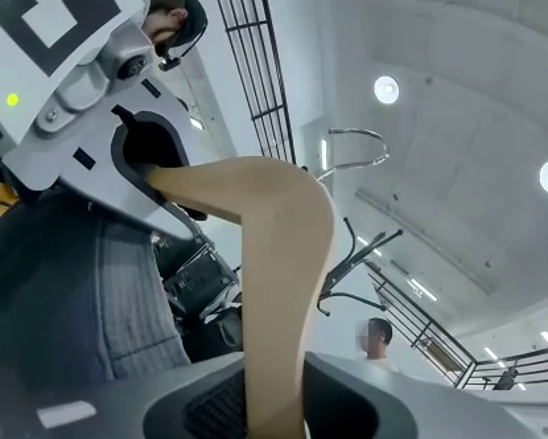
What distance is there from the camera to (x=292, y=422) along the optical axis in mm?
66

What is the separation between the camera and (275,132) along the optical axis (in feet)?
13.886

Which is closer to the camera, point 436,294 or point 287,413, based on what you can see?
point 287,413

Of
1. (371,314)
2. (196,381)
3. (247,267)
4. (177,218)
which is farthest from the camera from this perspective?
(371,314)

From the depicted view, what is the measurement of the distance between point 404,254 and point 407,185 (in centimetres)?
233.8

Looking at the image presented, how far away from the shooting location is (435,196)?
4.106 metres

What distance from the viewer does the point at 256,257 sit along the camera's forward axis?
10.0 centimetres

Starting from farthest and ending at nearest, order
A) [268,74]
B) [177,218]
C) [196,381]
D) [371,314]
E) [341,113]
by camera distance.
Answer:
[341,113]
[268,74]
[371,314]
[177,218]
[196,381]

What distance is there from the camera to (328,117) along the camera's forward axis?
4839mm

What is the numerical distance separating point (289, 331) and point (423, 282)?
7.244 m

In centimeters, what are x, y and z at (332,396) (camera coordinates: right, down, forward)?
(2.4, 7.3, 6.1)

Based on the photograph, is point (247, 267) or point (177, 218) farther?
point (177, 218)

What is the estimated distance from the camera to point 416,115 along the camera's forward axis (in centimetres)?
349.0

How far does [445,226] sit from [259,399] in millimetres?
6053

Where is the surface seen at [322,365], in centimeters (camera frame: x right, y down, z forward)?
(2.1, 6.5, 7.3)

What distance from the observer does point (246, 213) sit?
0.110m

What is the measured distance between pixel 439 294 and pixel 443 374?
2796 millimetres

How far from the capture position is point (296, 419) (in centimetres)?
6.6

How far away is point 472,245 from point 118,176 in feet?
20.159

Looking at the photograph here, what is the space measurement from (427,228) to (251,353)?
20.766 feet

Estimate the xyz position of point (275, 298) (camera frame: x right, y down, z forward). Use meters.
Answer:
(0.000, 0.037, 0.091)

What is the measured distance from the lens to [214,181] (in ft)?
0.402
